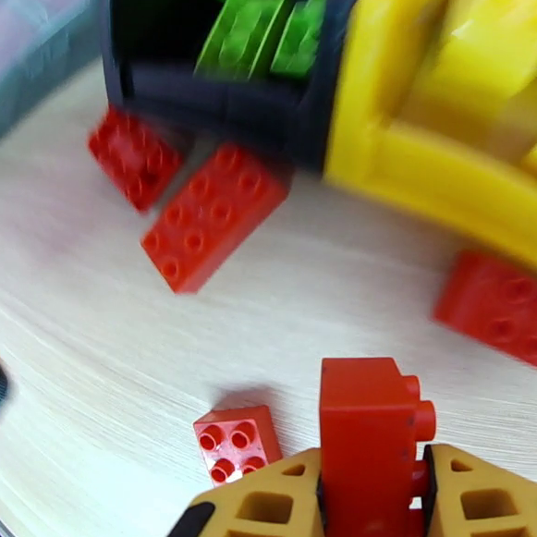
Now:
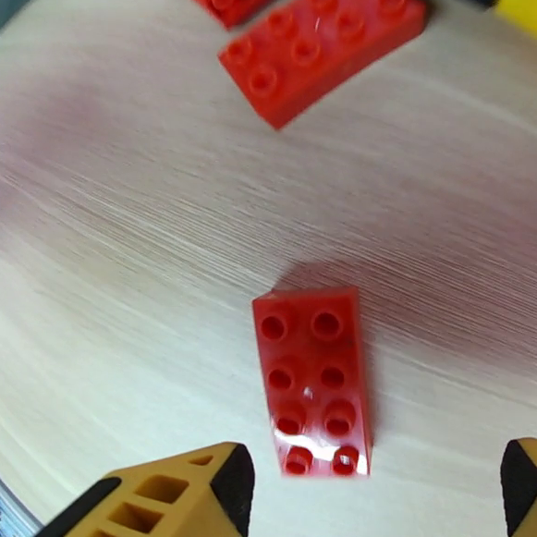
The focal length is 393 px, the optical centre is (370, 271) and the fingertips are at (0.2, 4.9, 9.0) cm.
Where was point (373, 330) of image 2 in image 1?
[284, 435]
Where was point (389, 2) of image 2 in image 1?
[250, 186]
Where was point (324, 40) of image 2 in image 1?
[206, 229]
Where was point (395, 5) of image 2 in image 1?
[253, 188]
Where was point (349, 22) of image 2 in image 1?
[221, 212]
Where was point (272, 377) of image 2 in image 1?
[213, 474]
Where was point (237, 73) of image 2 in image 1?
[154, 260]
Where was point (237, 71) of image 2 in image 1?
[153, 259]
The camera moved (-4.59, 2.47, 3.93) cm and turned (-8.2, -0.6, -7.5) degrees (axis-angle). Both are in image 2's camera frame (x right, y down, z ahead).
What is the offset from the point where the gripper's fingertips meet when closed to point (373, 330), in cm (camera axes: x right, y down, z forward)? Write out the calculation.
Match in image 1: (284, 435)
Lens distortion: too large to triangulate
Estimated depth ≈ 13.2 cm
Right of the camera = (x - centre x) × depth / focal length = (373 - 370) × 13.2 / 393 = 0.1 cm
Down from the camera = (y - centre y) × depth / focal length = (330 - 271) × 13.2 / 393 = 2.0 cm
Offset = (right, down, depth) - fingertips = (0.1, 2.0, 13.2) - (0.2, 4.9, 9.0) = (-0.1, -2.9, 4.2) cm
Between the fingers? no
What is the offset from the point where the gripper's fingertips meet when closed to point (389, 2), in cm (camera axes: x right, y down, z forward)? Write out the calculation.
Match in image 1: (250, 186)
Lens distortion: too large to triangulate
Estimated depth ≈ 10.1 cm
Right of the camera ≈ 0.6 cm
Down from the camera ≈ -8.6 cm
Offset = (right, down, depth) - fingertips = (0.6, -8.6, 10.1) - (0.2, 4.9, 9.0) = (0.4, -13.5, 1.1) cm
Between the fingers? no
